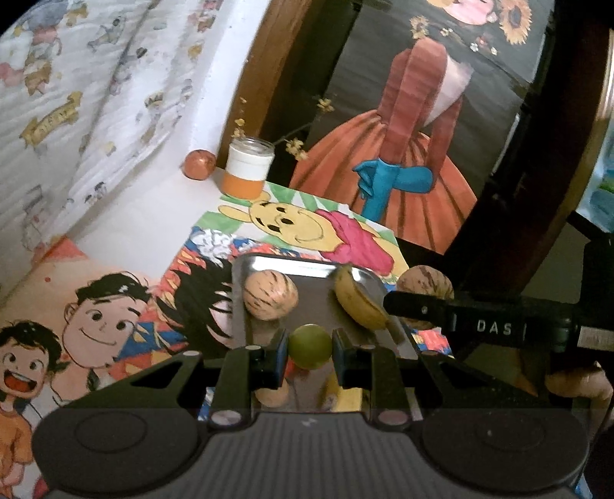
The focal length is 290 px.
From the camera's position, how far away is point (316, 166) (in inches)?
31.58

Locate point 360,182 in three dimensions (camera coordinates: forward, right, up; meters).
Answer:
(0.825, 0.156, 0.251)

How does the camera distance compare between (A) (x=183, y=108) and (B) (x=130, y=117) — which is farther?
(A) (x=183, y=108)

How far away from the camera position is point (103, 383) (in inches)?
5.92

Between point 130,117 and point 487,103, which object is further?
point 487,103

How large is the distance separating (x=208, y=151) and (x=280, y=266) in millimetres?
369

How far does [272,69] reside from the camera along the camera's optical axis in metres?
0.473

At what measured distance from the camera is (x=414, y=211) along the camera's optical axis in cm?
87.2

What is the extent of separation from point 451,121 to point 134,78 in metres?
0.821

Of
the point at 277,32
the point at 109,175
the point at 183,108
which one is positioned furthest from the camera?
the point at 277,32

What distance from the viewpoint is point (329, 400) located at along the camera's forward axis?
8.38 inches

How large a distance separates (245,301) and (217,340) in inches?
1.87

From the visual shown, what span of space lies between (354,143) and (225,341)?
69.5cm

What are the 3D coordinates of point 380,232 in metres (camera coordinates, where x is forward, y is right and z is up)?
(0.622, 0.158, 0.076)

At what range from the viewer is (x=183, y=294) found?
0.904 ft

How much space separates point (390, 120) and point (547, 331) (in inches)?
30.12

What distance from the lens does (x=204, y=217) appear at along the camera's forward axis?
42.0 centimetres

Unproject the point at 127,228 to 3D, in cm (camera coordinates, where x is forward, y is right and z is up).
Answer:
(32.4, -24.3, 5.0)

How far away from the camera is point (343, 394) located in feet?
0.684

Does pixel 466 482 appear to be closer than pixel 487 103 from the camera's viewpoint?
Yes

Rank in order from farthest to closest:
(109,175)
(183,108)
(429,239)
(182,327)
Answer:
(429,239) > (183,108) > (109,175) > (182,327)

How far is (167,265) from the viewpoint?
0.303m

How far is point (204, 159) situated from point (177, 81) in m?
0.197
